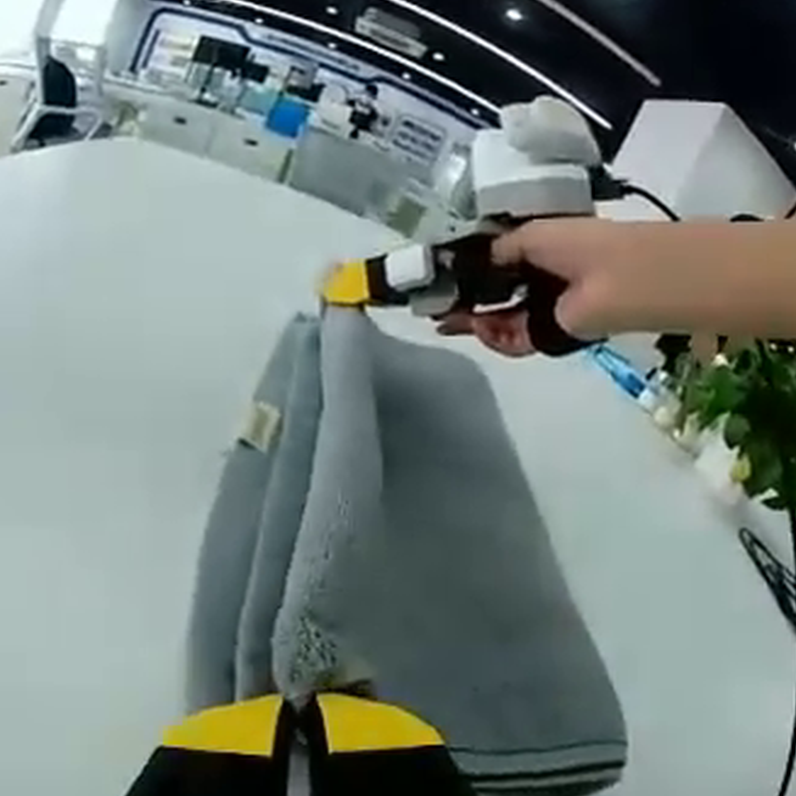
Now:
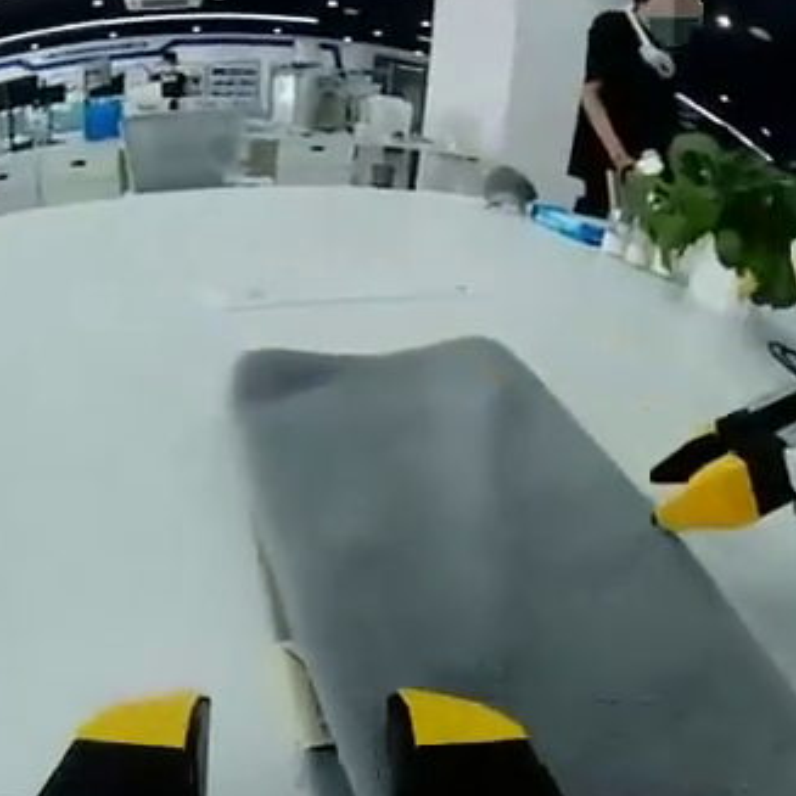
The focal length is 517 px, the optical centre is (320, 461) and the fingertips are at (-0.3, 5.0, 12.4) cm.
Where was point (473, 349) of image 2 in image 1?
[461, 362]
